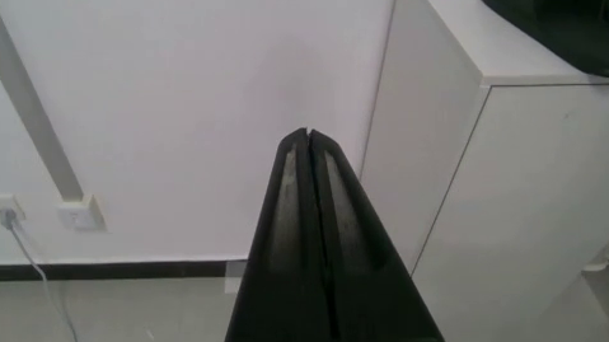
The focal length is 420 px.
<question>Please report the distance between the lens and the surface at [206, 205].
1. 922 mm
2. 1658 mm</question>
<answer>1.</answer>
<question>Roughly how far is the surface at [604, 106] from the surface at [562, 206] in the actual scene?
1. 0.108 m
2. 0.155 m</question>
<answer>2.</answer>
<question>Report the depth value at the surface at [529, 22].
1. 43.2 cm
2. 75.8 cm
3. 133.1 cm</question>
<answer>1.</answer>
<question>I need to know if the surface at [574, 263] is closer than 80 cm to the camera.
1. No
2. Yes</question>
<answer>2.</answer>
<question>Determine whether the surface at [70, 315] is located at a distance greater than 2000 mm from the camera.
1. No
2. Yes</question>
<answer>1.</answer>
